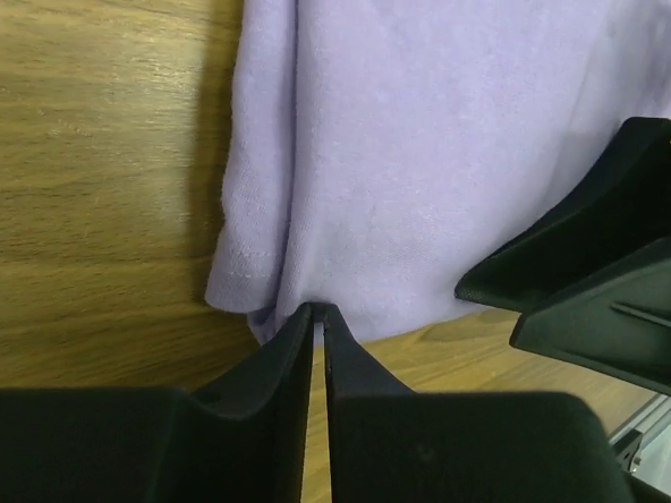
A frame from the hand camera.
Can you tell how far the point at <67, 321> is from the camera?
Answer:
0.108 m
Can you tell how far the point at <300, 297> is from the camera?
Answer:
0.139 m
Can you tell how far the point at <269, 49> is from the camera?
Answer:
0.114 m
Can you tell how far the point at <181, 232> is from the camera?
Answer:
0.120 m
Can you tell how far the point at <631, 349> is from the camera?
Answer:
0.154 m
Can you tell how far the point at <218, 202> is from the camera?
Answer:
0.125 m
